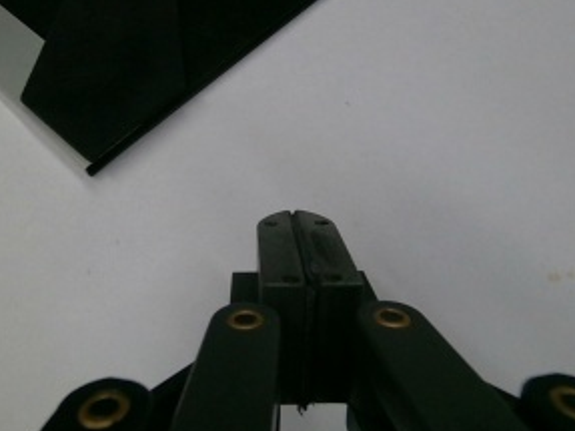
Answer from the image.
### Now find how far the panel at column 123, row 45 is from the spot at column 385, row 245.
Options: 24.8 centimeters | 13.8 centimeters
13.8 centimeters

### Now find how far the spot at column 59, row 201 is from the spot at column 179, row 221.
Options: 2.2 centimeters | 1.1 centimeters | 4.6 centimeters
4.6 centimeters

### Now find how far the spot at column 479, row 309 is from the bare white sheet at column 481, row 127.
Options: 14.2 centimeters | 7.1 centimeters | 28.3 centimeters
7.1 centimeters

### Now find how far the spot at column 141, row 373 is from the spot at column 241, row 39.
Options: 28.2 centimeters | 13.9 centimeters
13.9 centimeters

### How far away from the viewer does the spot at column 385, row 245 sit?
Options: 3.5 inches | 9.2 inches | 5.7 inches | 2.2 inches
5.7 inches

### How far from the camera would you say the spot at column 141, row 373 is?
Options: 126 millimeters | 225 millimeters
126 millimeters

